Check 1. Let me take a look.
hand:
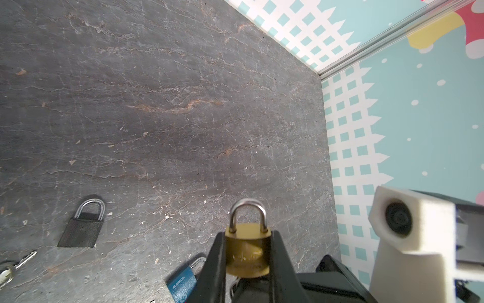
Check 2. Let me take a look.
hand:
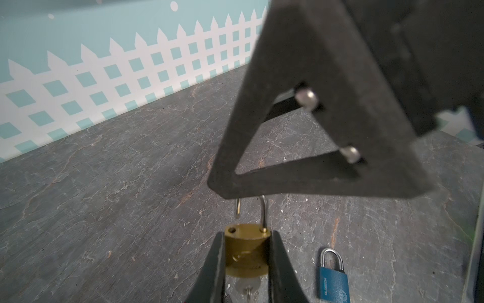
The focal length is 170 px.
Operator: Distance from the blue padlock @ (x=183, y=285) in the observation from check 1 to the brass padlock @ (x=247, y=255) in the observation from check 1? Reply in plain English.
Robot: The actual distance between the brass padlock @ (x=247, y=255) in the observation from check 1 and the blue padlock @ (x=183, y=285) in the observation from check 1 is close to 0.239 metres.
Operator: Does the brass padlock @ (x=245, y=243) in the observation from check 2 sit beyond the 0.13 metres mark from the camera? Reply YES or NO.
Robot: NO
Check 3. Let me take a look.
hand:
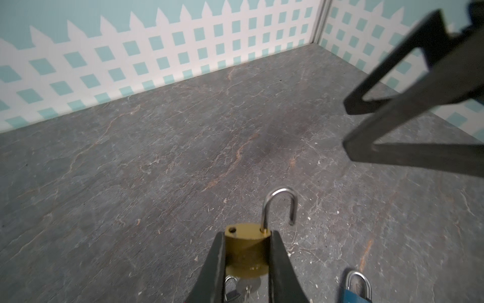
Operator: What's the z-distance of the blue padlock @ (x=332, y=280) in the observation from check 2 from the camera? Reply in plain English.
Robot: The camera sees the blue padlock @ (x=332, y=280) in the observation from check 2 at a depth of 0.226 metres.
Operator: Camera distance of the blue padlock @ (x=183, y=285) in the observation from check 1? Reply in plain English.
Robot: The distance between the lens and the blue padlock @ (x=183, y=285) in the observation from check 1 is 0.244 metres.
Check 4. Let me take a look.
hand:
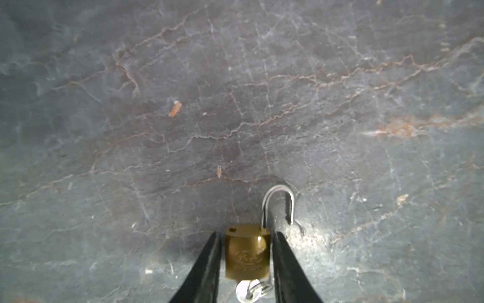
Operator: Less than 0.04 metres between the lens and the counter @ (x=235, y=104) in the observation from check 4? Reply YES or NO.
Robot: NO
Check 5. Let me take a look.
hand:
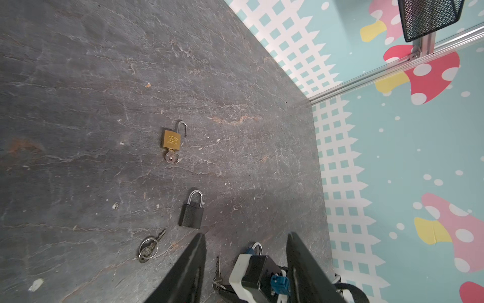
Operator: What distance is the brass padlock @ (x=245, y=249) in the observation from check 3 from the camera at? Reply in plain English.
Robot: From the lens, the brass padlock @ (x=245, y=249) in the observation from check 3 is about 0.087 metres away.
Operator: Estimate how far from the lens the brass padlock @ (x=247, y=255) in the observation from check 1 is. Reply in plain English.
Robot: From the lens, the brass padlock @ (x=247, y=255) in the observation from check 1 is about 0.074 metres away.
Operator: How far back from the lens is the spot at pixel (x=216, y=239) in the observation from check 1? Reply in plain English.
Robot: The spot at pixel (x=216, y=239) in the observation from check 1 is at a depth of 0.084 metres.
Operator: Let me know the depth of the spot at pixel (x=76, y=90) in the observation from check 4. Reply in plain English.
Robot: The depth at the spot at pixel (x=76, y=90) in the observation from check 4 is 0.087 metres.
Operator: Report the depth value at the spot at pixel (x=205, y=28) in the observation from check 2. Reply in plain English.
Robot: The distance from the camera to the spot at pixel (x=205, y=28) in the observation from check 2 comes out to 0.554 metres.
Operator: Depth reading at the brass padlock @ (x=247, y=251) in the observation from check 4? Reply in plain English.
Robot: Looking through the camera, the brass padlock @ (x=247, y=251) in the observation from check 4 is about 0.088 metres away.
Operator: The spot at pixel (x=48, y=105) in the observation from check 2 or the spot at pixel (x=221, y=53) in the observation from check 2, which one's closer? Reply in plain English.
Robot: Looking at the spot at pixel (x=221, y=53) in the observation from check 2 and the spot at pixel (x=48, y=105) in the observation from check 2, the camera sits closer to the spot at pixel (x=48, y=105) in the observation from check 2.
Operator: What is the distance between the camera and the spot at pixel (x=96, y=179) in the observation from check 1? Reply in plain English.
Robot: The depth of the spot at pixel (x=96, y=179) in the observation from check 1 is 0.221 metres.
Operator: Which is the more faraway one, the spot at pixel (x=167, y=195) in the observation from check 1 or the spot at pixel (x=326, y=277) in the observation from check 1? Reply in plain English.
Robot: Measured from the camera, the farther of the spot at pixel (x=167, y=195) in the observation from check 1 and the spot at pixel (x=326, y=277) in the observation from check 1 is the spot at pixel (x=167, y=195) in the observation from check 1.
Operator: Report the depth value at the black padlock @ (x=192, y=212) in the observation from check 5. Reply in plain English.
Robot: By my estimate, the black padlock @ (x=192, y=212) in the observation from check 5 is 0.247 metres from the camera.
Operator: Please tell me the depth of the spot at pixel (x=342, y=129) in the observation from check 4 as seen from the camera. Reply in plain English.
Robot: The spot at pixel (x=342, y=129) in the observation from check 4 has a depth from the camera of 0.096 metres.
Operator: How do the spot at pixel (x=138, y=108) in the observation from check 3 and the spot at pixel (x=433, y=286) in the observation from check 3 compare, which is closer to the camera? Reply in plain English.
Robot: The spot at pixel (x=138, y=108) in the observation from check 3 and the spot at pixel (x=433, y=286) in the observation from check 3 differ in depth, and the closer of them is the spot at pixel (x=433, y=286) in the observation from check 3.
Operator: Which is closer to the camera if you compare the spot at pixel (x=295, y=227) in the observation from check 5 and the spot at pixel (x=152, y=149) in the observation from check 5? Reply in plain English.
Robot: Of the spot at pixel (x=295, y=227) in the observation from check 5 and the spot at pixel (x=152, y=149) in the observation from check 5, nearest the camera position is the spot at pixel (x=152, y=149) in the observation from check 5.
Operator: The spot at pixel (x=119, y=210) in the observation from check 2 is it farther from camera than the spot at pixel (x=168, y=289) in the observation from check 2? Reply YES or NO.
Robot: YES
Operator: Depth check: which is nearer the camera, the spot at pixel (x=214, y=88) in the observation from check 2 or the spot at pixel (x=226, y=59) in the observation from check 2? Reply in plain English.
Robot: Comparing the spot at pixel (x=214, y=88) in the observation from check 2 with the spot at pixel (x=226, y=59) in the observation from check 2, the nearer to the camera is the spot at pixel (x=214, y=88) in the observation from check 2.
